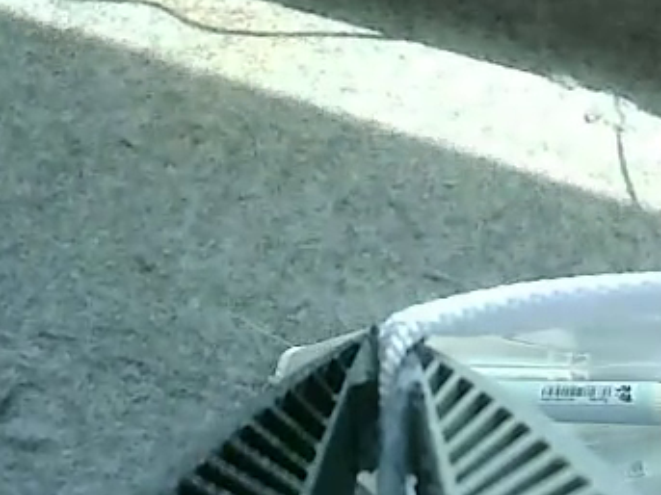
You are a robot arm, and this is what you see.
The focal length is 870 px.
How far is the surface at <442, 436> from where the picture was taken? Answer: about 11.0 centimetres
Say which is more distant from the camera: the surface at <207, 143> or the surface at <83, 486>. Answer: the surface at <207, 143>
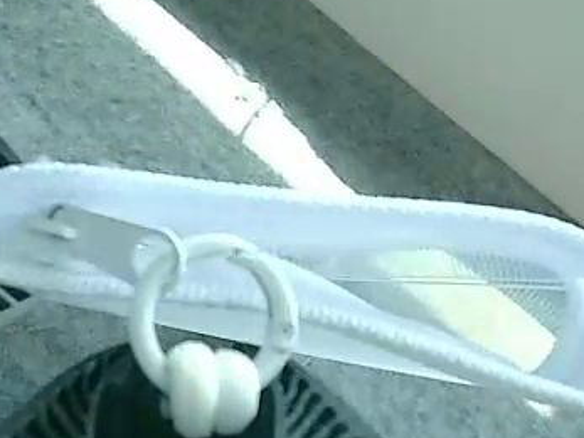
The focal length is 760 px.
How far is the slider at <98, 231> from where the picture was taken? Answer: about 13.3 centimetres
Say which is more distant from the camera: the surface at <401, 95> or the surface at <133, 186>. Answer: the surface at <401, 95>
